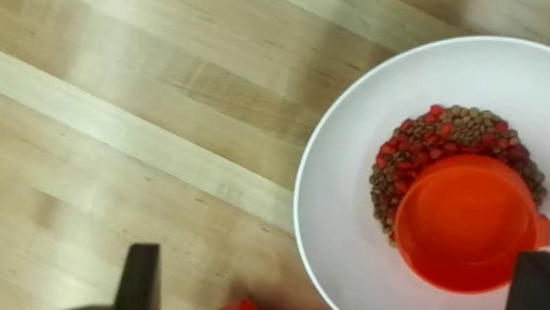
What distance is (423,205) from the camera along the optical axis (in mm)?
376

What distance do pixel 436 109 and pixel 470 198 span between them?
55mm

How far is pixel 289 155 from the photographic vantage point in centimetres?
41.9

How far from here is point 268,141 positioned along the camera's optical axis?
1.371ft

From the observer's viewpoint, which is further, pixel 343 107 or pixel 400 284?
pixel 400 284

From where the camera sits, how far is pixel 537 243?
34.8 cm

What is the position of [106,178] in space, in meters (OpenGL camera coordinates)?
(-0.114, -0.016, -0.432)

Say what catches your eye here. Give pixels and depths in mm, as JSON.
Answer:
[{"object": "red measuring cup", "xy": [473, 226], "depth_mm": 369}]

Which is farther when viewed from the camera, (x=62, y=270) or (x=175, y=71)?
(x=62, y=270)

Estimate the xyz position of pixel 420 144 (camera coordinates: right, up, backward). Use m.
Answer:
(0.083, 0.006, -0.386)

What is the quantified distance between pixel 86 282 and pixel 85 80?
144 millimetres

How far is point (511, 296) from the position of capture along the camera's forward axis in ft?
0.531

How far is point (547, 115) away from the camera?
0.366 metres

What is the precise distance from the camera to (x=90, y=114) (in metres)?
0.422

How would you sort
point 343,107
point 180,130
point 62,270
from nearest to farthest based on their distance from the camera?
point 343,107, point 180,130, point 62,270

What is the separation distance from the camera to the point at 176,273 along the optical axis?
0.444 m

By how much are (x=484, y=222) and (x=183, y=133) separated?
19.0 cm

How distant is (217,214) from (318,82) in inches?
4.28
